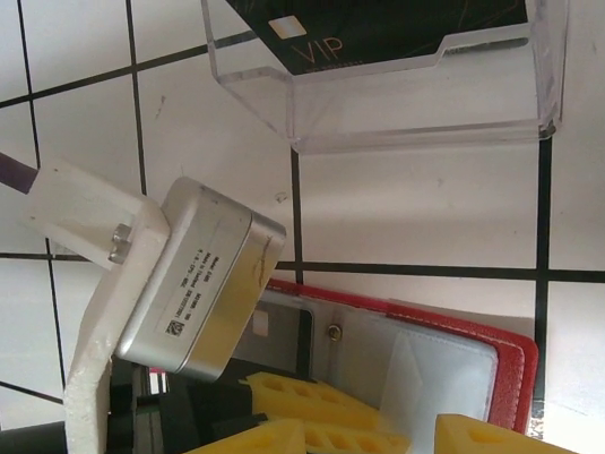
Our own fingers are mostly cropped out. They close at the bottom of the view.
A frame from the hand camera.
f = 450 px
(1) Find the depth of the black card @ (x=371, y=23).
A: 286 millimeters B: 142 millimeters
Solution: B
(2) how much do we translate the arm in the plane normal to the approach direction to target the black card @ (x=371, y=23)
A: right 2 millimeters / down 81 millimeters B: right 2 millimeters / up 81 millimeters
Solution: B
